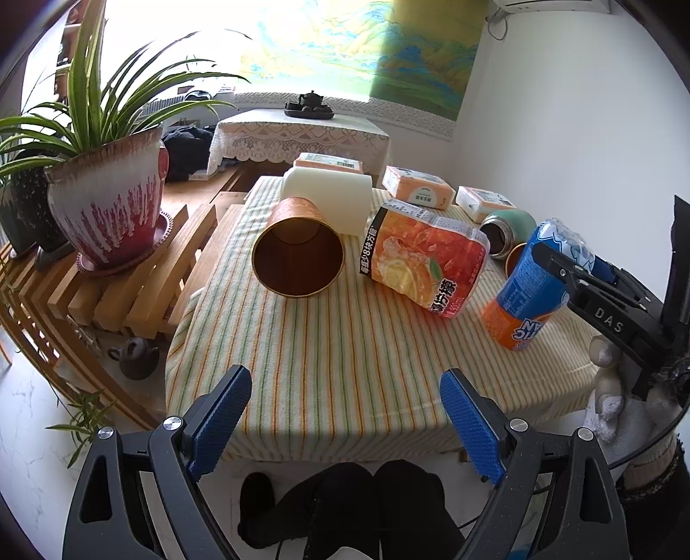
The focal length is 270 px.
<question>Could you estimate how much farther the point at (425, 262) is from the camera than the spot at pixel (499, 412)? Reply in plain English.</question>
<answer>Approximately 12.0 centimetres.</answer>
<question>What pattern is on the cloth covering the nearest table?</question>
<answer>Stripes</answer>
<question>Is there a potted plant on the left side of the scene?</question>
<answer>Yes, there is</answer>
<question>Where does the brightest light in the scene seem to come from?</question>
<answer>The window at the back</answer>
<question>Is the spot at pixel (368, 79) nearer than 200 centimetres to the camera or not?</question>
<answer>Yes</answer>
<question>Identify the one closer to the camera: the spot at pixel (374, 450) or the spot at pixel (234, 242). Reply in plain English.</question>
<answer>the spot at pixel (374, 450)</answer>
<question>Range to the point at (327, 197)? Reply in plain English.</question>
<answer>25.9 centimetres or so.</answer>
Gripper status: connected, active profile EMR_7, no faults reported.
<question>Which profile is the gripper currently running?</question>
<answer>EMR_7</answer>
